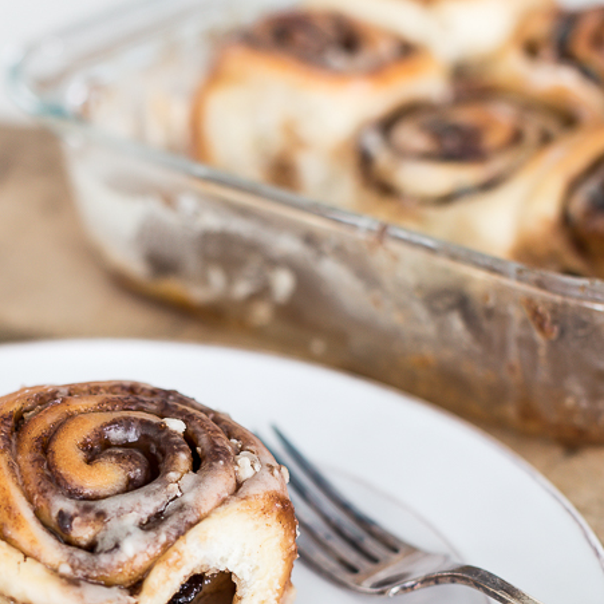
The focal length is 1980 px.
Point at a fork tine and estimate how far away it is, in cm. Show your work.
Pixel: (335, 504)
Opposite edges: (272, 429), (399, 551)
Apparent size = sqrt((399 - 272)^2 + (551 - 429)^2) = 176 px
Real size: about 4.1 cm
Distance from the camera = focal length * real size / apparent size = 1980 * 4.1 / 176 = 46.1 cm
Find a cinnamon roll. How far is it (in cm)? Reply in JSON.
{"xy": [101, 557], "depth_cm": 40.2}
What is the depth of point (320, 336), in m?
0.55
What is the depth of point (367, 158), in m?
0.58
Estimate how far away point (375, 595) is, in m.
0.43
